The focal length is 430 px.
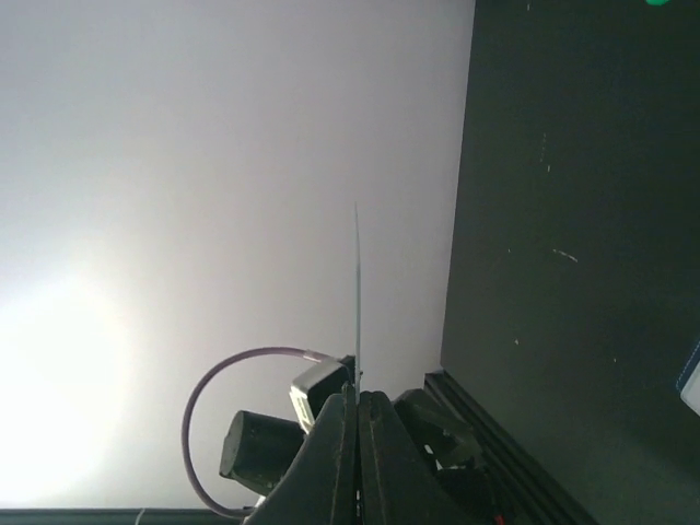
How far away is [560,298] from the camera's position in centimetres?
42.7

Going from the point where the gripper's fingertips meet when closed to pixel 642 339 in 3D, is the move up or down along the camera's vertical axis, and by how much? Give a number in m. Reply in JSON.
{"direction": "down", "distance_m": 0.024}

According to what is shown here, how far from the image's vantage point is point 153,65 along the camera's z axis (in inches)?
28.20

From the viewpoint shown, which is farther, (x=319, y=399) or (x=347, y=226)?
(x=347, y=226)

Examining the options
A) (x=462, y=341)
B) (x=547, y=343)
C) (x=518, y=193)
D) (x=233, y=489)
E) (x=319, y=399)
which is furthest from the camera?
(x=233, y=489)

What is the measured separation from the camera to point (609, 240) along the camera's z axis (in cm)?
36.2

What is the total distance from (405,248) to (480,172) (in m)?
0.21

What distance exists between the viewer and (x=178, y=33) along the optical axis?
28.37 inches

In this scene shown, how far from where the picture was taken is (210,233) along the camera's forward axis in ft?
2.48

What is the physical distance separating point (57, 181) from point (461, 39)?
749 mm

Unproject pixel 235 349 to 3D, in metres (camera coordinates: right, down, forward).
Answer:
(-0.200, 0.156, 0.781)

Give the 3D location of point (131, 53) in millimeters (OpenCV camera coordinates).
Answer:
(-357, -352, 707)

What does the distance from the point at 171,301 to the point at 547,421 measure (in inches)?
24.17

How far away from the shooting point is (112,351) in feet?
2.46

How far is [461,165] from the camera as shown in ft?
2.37

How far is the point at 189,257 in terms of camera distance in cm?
75.3

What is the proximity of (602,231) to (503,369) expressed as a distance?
0.23 meters

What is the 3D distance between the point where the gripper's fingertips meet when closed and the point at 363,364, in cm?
73.9

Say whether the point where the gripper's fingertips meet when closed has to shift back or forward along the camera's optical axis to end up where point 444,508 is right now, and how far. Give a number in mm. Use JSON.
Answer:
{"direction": "back", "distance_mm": 44}

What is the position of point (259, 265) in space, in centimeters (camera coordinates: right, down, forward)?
(-15.5, 0.2, 77.3)

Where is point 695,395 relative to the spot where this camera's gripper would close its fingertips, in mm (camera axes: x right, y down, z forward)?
(214, 48, 166)

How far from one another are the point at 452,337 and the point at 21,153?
2.556ft

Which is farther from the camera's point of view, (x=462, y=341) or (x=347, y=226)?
(x=347, y=226)

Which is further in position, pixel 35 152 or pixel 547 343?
pixel 35 152

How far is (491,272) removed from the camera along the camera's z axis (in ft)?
1.91

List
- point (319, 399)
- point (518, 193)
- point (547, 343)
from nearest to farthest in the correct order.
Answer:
point (319, 399) → point (547, 343) → point (518, 193)

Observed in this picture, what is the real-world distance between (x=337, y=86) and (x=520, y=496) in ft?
2.21
